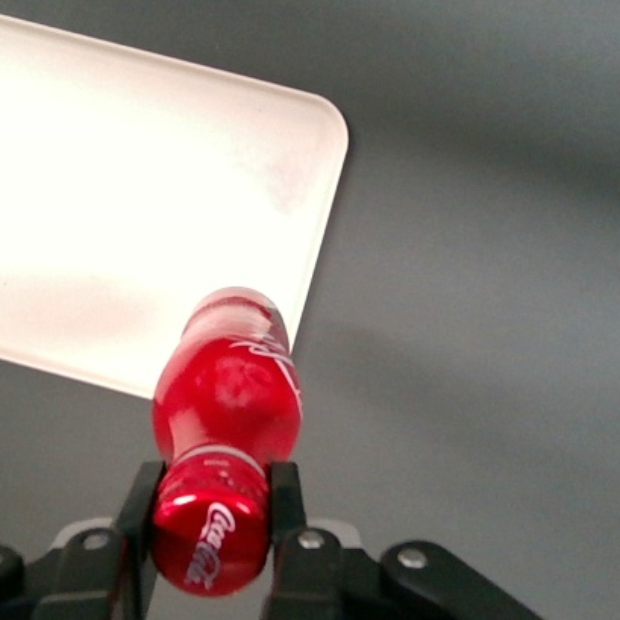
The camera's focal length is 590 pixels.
Prompt: Set the gripper width for the red cap: how wide is it (cm)?
Response: 2.4 cm

Prompt: What distance is there between the red cap seen at 211,540 and the bottle seen at 228,391 (cm)?
Response: The distance is about 5.8 cm.

Prompt: what depth is the red cap at
Measure in cm.
Response: The camera is 12.2 cm from the red cap.

